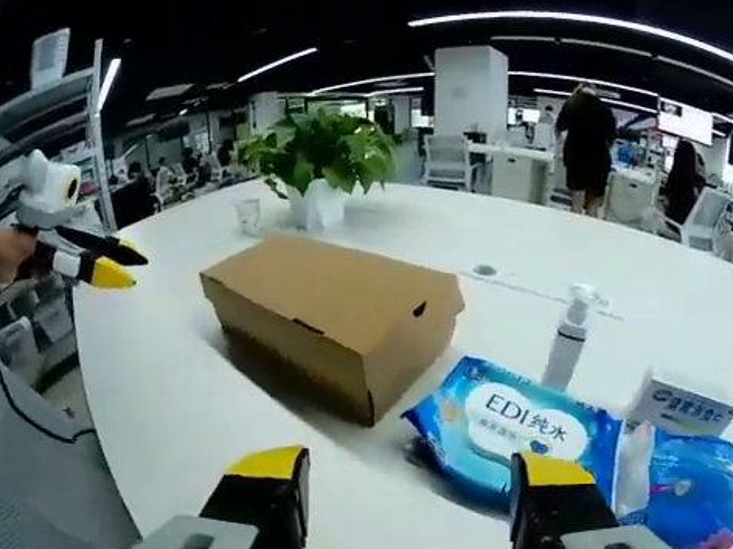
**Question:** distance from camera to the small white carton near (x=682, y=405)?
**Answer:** 17.6 centimeters

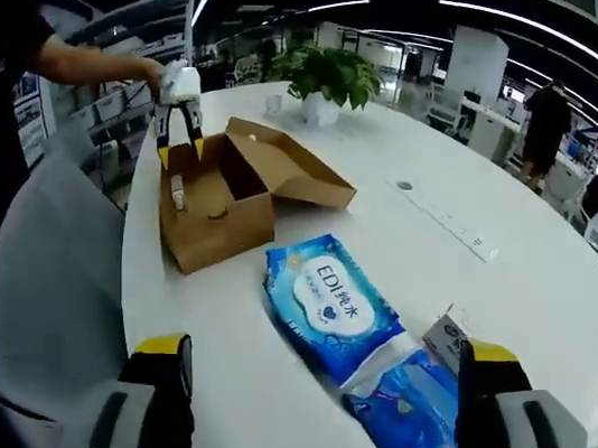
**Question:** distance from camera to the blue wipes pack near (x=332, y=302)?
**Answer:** 25.5 centimeters

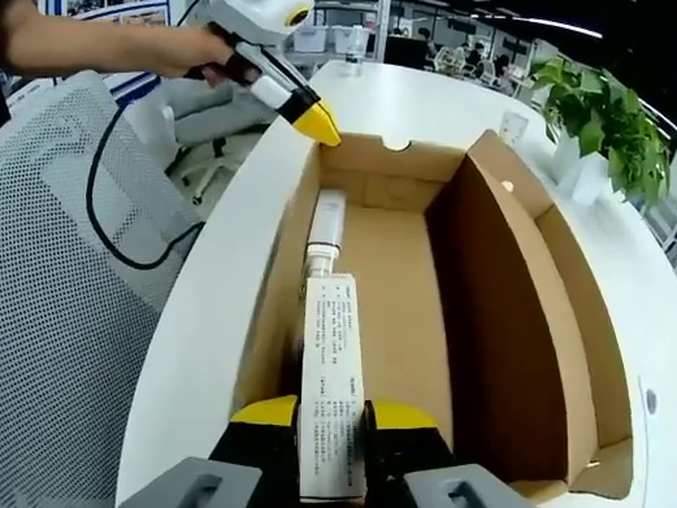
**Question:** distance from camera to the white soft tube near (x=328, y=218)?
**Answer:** 24.9 centimeters

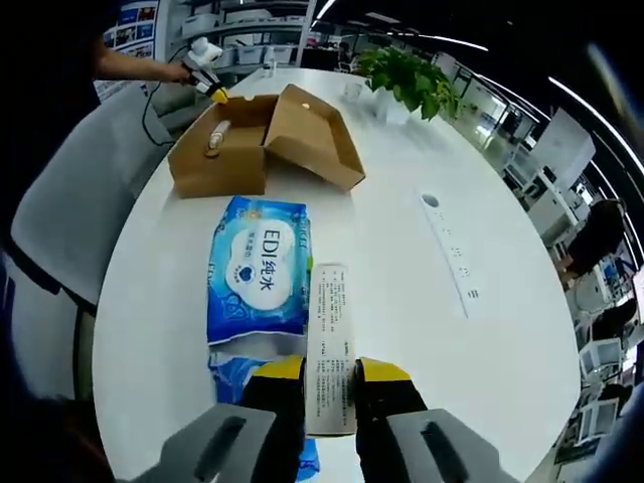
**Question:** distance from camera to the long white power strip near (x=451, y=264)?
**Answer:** 32.5 centimeters

